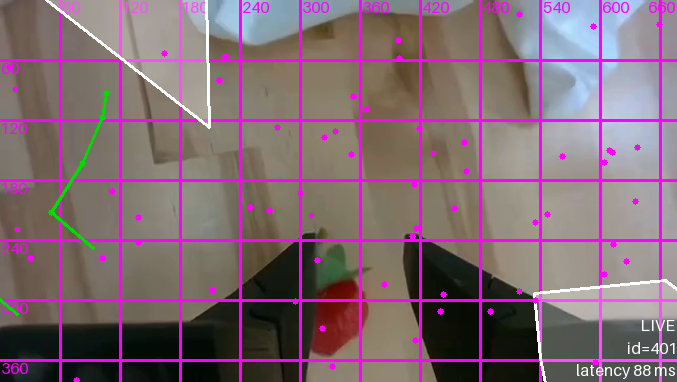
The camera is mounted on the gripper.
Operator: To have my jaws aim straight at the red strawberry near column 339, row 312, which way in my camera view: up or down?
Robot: Down
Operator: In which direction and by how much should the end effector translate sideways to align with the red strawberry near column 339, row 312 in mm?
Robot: 10 mm to the left
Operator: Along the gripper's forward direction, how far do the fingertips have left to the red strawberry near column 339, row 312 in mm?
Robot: 20 mm
